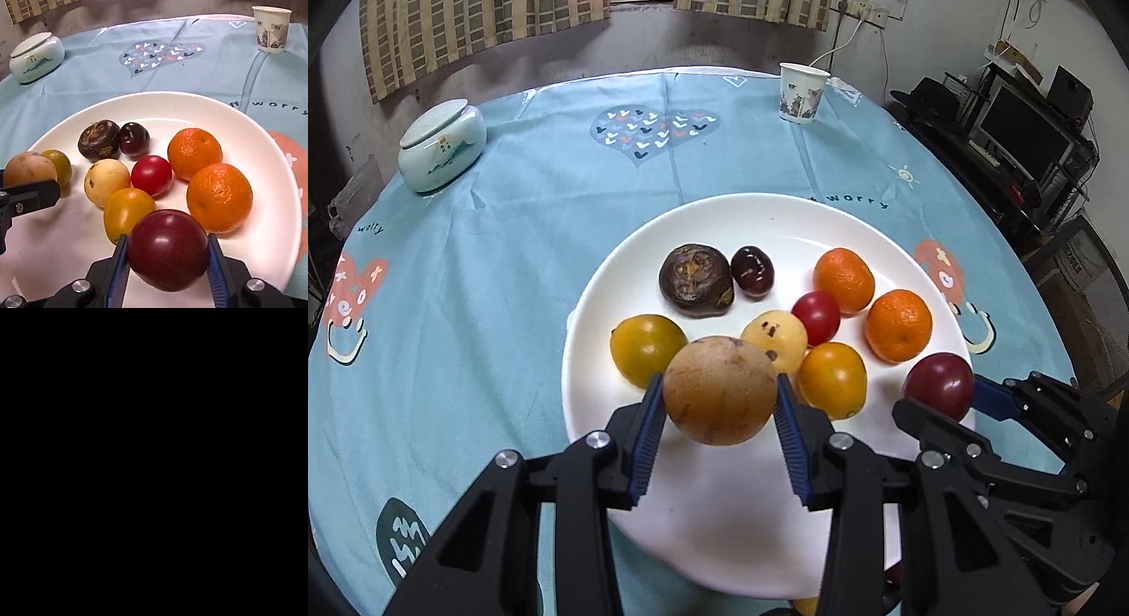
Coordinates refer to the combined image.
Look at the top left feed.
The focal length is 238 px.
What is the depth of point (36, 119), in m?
0.320
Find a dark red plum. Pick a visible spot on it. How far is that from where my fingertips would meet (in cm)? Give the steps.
Where the fingertips would meet: pixel (171, 246), depth ≈ 12.9 cm
Dark red plum: pixel (168, 249), depth ≈ 9.5 cm
Forward = object depth − fingertip depth = 9.5 − 12.9 = -3.4 cm
Right of the fingertips ≈ -0.1 cm
Down from the fingertips ≈ -0.9 cm
Straight-line distance = √(forward² + right² + down²) = √((-3.4)² + (-0.1)² + (-0.9)²) = 3.5 cm
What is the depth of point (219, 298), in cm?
8.0
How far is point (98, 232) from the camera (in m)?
0.183
